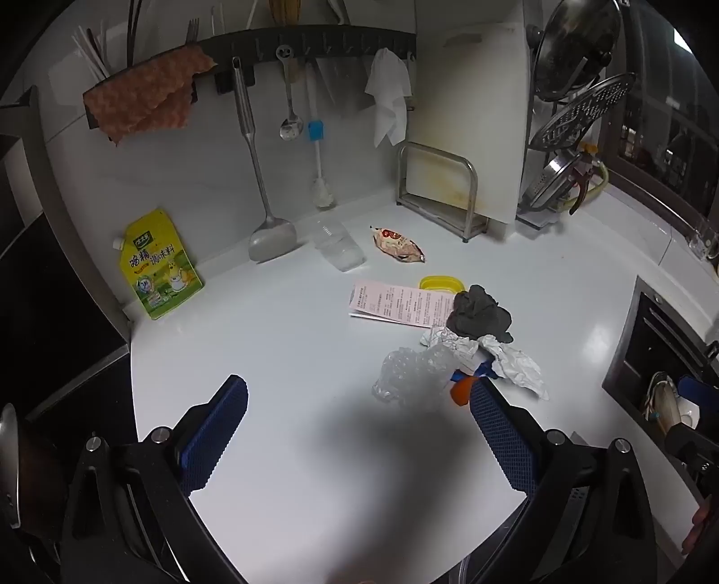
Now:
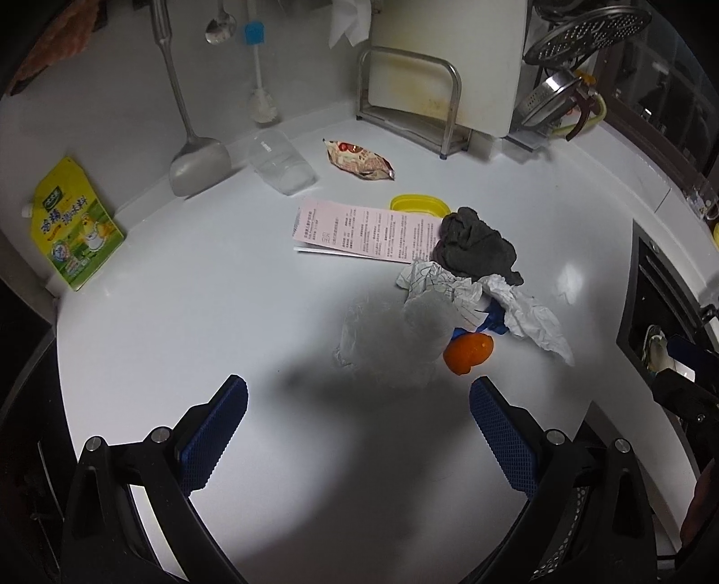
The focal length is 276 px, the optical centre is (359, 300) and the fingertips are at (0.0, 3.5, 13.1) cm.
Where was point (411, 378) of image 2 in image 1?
[425, 406]
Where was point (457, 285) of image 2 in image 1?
[458, 342]
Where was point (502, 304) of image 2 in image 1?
[494, 356]
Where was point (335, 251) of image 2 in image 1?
[378, 317]
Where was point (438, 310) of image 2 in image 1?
[444, 358]
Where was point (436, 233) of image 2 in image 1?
[451, 306]
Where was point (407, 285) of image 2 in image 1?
[427, 343]
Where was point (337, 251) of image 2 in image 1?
[380, 317]
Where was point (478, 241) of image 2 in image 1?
[480, 311]
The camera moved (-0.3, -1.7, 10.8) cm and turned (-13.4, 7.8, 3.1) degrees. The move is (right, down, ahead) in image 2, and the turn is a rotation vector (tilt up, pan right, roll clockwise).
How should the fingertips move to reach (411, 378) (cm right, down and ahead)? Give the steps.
In image 1: (425, 406)
Lens distortion: too large to triangulate
Estimated depth ≈ 20.7 cm
Right of the camera ≈ 4.1 cm
Down from the camera ≈ 6.1 cm
Offset = (right, down, depth) − fingertips = (4.1, 6.1, 20.7) − (0.0, 3.5, 13.1) = (4.1, 2.6, 7.6) cm
Is that point where the fingertips would close? no
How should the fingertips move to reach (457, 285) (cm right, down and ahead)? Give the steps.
In image 1: (458, 342)
Lens distortion: too large to triangulate
Estimated depth ≈ 20.1 cm
Right of the camera ≈ 7.5 cm
Down from the camera ≈ -1.1 cm
Offset = (right, down, depth) − fingertips = (7.5, -1.1, 20.1) − (0.0, 3.5, 13.1) = (7.5, -4.6, 7.0) cm
Is that point where the fingertips would close? no
